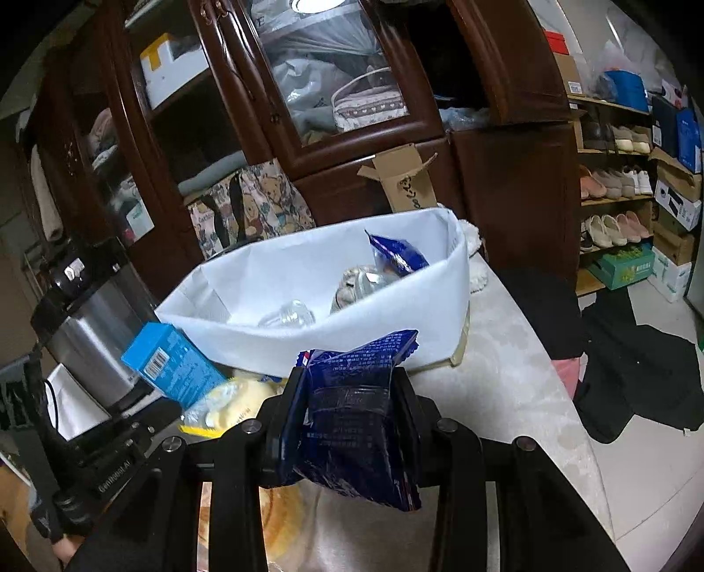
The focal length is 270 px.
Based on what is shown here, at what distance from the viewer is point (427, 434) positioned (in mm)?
73

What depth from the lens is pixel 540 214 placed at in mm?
546

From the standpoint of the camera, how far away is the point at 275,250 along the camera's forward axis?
0.314 metres

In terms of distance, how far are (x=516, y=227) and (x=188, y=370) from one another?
0.737m

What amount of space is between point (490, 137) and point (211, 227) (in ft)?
2.176

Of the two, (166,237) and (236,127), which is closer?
(236,127)

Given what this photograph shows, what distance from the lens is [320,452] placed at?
83 millimetres

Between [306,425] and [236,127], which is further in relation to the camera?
[236,127]

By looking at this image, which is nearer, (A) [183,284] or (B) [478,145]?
(A) [183,284]

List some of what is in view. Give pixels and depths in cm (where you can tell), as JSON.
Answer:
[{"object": "dark blue snack packet", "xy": [357, 418], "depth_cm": 8.6}, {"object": "bin", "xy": [308, 326]}]

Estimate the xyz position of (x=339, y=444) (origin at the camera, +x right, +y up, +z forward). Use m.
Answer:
(-0.003, -0.046, 0.082)

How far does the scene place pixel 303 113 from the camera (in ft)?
1.754

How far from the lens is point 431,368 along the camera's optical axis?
0.708ft

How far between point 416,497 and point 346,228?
9.85 inches

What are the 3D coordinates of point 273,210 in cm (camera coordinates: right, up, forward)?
(-14.5, 18.4, 48.6)

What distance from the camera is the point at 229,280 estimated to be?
35.7 centimetres

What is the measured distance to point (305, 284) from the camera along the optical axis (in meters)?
0.328

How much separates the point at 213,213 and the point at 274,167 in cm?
17.8
